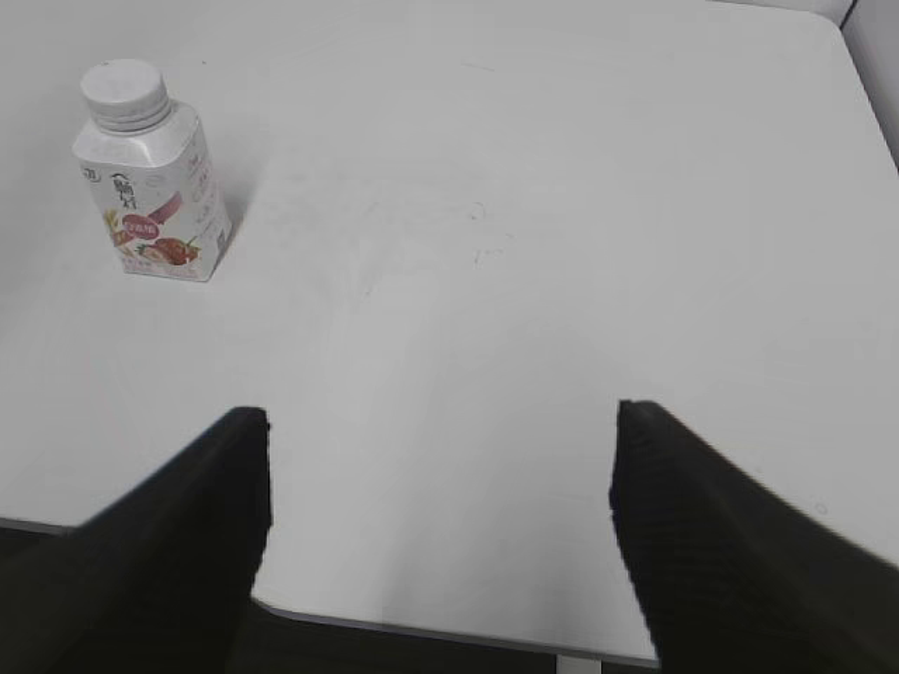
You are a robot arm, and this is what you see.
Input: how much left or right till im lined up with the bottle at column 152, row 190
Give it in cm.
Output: For the fingers to line up with the bottle at column 152, row 190, the hand should shift 15.3cm to the left.
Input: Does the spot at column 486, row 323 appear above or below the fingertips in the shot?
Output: The spot at column 486, row 323 appears above the fingertips in the shot.
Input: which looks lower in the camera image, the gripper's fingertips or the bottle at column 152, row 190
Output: In the camera image, the gripper's fingertips appear lower than the bottle at column 152, row 190.
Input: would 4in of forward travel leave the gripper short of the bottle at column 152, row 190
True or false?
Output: True.
